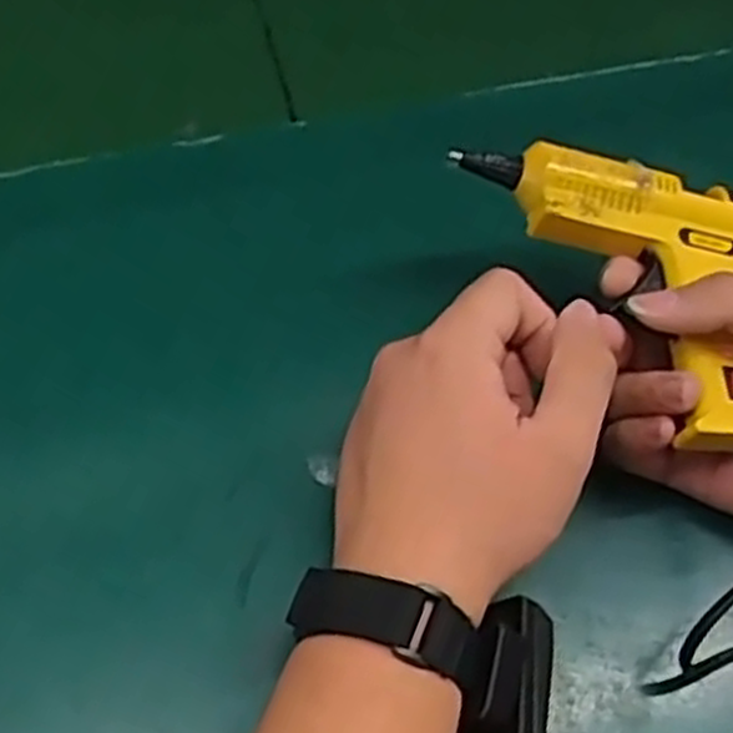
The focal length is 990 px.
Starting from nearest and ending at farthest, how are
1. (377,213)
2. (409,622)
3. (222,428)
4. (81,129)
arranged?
(409,622)
(222,428)
(377,213)
(81,129)

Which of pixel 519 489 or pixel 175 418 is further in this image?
pixel 175 418

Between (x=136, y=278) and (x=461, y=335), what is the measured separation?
202 millimetres

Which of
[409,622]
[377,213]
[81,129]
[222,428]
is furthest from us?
[81,129]

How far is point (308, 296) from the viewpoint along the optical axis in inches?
19.51

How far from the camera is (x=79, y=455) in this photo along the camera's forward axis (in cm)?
44.6

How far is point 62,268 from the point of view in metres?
0.491

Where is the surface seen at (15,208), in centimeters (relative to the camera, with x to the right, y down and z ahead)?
(-17.5, -7.8, 49.9)

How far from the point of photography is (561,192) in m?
0.411

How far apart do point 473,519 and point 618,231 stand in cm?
15.0

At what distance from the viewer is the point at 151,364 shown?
480 millimetres

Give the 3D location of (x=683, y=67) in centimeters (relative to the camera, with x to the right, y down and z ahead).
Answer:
(17.7, -16.6, 55.9)

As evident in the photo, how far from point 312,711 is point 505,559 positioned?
85 millimetres

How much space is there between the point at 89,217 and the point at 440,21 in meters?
0.373

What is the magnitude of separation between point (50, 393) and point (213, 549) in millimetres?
115

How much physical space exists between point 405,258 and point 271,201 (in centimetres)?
7.4

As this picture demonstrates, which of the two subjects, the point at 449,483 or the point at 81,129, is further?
the point at 81,129

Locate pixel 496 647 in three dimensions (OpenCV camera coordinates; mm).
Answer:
(46, 100, 346)

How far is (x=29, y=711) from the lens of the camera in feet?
1.247

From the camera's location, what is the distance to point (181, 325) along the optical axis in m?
0.487

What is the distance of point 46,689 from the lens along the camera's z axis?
1.264 feet

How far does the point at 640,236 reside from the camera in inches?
16.43

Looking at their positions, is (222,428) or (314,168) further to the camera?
(314,168)
